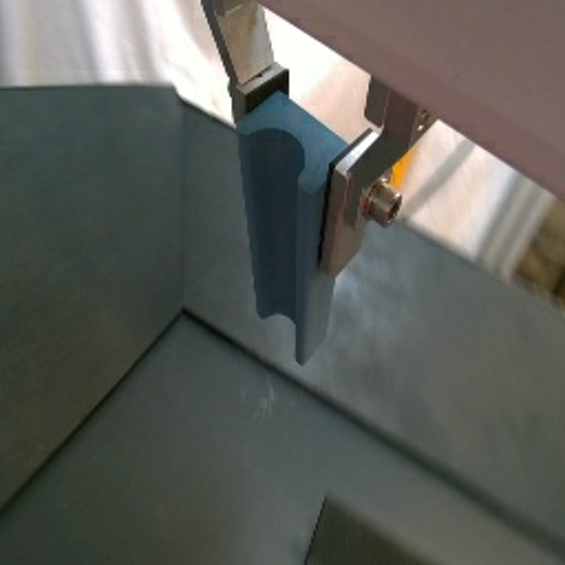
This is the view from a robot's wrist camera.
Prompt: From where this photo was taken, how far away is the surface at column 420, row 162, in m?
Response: It's 0.523 m away.

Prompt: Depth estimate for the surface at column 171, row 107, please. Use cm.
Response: The surface at column 171, row 107 sits about 47.0 cm away.

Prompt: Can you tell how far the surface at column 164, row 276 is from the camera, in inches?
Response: Maybe 16.0 in.

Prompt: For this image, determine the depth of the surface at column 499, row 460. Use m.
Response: I'd estimate 0.392 m.

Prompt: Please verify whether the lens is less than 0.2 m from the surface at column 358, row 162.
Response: Yes

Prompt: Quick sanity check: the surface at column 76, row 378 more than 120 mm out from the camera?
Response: Yes

